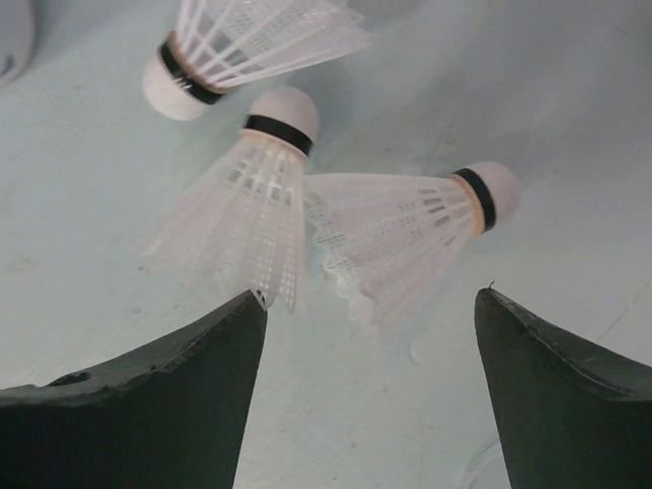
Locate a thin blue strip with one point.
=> not visible
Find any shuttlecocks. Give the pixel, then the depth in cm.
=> <397, 229>, 15 cm
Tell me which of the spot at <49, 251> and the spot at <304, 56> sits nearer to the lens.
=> the spot at <304, 56>
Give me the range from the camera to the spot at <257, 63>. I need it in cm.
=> roughly 15 cm
